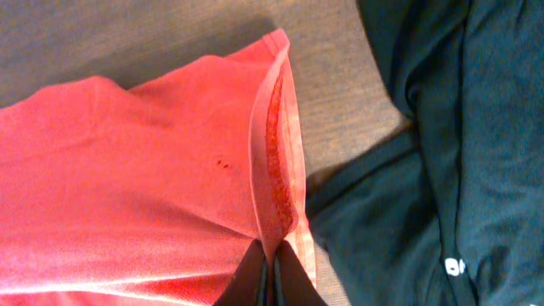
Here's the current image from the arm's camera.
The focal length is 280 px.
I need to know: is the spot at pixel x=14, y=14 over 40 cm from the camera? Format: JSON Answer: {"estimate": false}
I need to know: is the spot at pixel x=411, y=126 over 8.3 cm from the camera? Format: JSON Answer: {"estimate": true}
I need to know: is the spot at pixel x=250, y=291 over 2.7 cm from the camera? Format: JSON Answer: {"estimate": true}
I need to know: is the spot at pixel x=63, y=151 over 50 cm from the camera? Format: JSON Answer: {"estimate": false}
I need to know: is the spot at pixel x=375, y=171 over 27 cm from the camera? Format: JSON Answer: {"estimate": false}
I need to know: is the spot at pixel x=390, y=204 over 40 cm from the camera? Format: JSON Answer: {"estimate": false}
